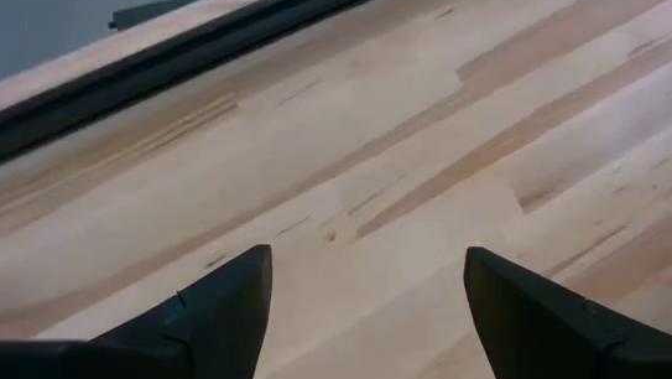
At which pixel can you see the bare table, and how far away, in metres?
(366, 263), 0.260 metres

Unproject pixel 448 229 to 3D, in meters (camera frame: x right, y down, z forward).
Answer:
(0.077, 0.027, 0.272)

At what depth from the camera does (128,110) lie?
24.7 centimetres

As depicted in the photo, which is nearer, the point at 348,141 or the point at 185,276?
the point at 185,276

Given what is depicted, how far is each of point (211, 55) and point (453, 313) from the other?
8.97 inches

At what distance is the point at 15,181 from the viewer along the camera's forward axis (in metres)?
0.233

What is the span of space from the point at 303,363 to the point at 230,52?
7.89 inches

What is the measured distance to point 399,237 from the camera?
26.6 cm

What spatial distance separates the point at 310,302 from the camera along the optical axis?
25.1cm

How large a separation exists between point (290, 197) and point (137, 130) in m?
0.102

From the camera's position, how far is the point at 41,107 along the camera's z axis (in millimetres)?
227

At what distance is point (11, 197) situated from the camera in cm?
23.2

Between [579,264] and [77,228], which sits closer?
[77,228]

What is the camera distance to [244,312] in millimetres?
82

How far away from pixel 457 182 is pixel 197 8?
0.669 feet

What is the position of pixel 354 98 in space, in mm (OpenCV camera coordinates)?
(13, -61, 272)

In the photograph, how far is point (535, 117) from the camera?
0.292 m

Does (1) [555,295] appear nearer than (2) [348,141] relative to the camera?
Yes
